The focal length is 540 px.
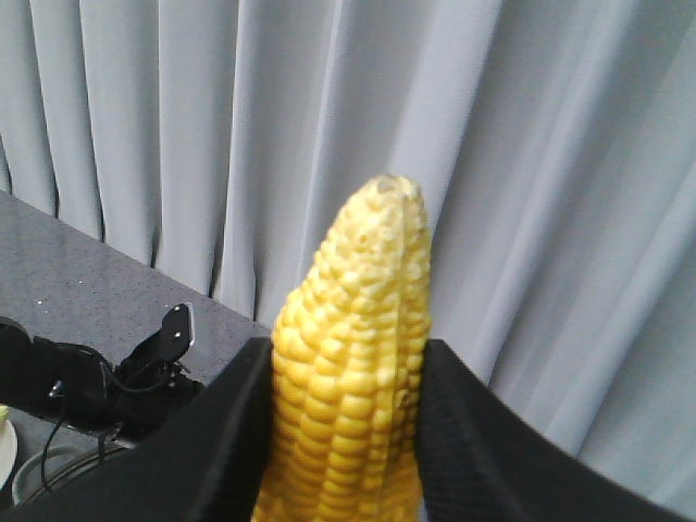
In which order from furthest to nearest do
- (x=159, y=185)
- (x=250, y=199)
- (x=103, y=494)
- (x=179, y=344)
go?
1. (x=159, y=185)
2. (x=250, y=199)
3. (x=179, y=344)
4. (x=103, y=494)

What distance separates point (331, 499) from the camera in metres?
0.10

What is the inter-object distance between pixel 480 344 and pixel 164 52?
1.749 ft

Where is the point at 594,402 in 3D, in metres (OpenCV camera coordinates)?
(0.289, 0.186, 0.628)

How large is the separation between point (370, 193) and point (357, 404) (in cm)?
3.9

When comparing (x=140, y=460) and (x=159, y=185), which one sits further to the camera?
(x=159, y=185)

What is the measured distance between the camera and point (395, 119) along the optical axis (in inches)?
23.14

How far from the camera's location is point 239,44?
0.59 metres

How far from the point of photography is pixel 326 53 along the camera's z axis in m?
0.59

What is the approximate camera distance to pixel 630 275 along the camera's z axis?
0.55 meters

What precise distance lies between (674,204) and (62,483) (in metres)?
0.67

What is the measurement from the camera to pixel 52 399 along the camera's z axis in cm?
40.2

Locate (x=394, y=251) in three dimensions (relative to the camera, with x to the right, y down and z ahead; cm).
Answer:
(0.9, 0.2, 10.0)

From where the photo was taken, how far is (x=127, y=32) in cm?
69.6

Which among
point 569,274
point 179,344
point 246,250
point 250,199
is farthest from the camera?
point 246,250

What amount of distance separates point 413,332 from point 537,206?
1.579 feet

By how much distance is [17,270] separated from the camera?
90.9 cm

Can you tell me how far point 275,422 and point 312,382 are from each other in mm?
13

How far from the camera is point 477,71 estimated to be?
0.50 meters

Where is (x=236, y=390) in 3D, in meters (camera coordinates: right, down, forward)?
(-0.019, 0.025, 0.092)

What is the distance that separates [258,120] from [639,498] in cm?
63.2

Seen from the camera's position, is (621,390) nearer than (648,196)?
No
